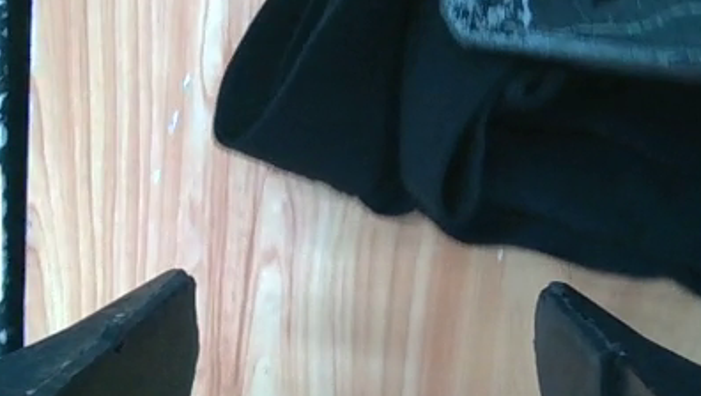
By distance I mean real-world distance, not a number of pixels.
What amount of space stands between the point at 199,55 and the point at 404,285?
8.5 cm

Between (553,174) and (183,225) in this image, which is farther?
(183,225)

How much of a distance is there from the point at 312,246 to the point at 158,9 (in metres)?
0.078

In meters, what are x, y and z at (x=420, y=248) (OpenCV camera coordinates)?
(0.019, 0.014, 0.208)

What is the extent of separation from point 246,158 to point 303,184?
18 millimetres

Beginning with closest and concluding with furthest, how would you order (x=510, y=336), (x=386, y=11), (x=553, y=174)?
(x=386, y=11) → (x=553, y=174) → (x=510, y=336)

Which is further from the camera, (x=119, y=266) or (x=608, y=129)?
(x=119, y=266)

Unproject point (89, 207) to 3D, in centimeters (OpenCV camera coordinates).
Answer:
(-7.5, 0.3, 22.4)

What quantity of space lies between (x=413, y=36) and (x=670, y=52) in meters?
0.061

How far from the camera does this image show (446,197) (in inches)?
6.89

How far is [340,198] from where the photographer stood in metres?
0.210

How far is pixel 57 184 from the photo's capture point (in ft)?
0.737

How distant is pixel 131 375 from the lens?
0.375 feet

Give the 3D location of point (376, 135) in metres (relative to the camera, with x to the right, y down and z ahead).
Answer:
(0.006, -0.015, 0.180)

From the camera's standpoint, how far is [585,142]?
18.4 centimetres

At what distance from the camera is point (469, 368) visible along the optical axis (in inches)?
8.27

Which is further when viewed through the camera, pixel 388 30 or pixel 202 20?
pixel 202 20

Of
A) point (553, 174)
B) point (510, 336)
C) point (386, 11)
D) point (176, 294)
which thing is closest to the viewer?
point (176, 294)

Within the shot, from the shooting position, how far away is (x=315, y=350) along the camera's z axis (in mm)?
218

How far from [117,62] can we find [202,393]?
0.323 ft

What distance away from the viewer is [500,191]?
0.186 meters

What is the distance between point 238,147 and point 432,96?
0.061 metres

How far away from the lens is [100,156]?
221mm
